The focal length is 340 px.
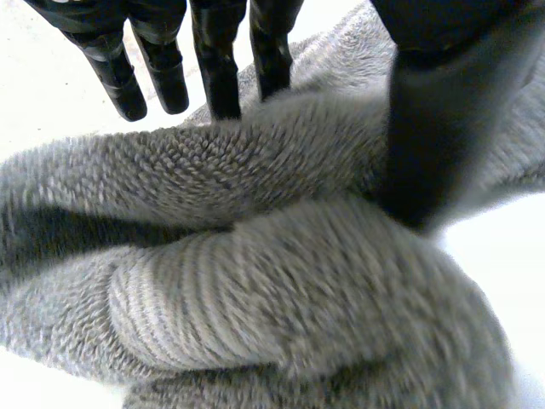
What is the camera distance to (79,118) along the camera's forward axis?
1.859 ft

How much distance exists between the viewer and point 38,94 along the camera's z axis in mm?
527

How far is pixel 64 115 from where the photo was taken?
0.554 meters

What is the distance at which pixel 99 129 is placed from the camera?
58.7cm

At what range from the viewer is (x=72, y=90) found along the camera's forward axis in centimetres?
55.0

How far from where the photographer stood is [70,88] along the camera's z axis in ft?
1.795

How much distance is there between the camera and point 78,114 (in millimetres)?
564

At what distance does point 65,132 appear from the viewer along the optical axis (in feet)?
1.844
